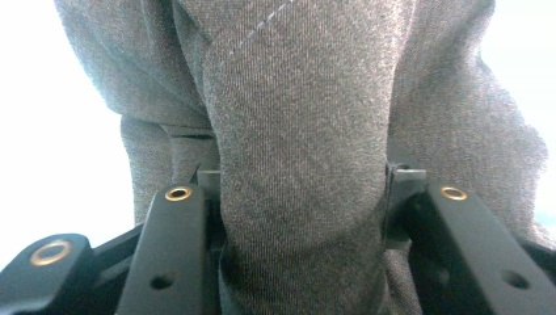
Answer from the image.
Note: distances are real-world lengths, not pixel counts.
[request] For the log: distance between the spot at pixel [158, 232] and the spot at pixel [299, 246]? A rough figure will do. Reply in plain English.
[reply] About 3 centimeters, straight-line.
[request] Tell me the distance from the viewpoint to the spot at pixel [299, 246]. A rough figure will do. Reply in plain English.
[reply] 7 centimeters.
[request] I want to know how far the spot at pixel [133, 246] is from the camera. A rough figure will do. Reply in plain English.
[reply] 7 centimeters from the camera.
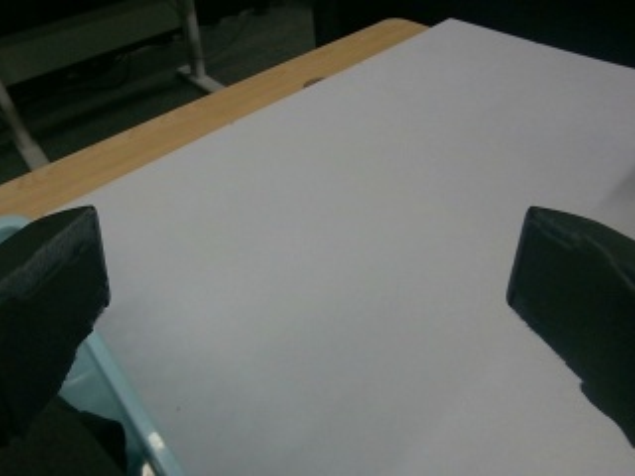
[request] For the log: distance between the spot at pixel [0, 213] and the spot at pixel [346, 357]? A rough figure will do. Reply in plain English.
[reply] About 34 centimeters, straight-line.
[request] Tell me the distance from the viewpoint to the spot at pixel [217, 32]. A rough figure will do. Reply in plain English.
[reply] 232 centimeters.
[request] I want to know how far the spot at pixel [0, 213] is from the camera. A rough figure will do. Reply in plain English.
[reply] 37 centimeters from the camera.
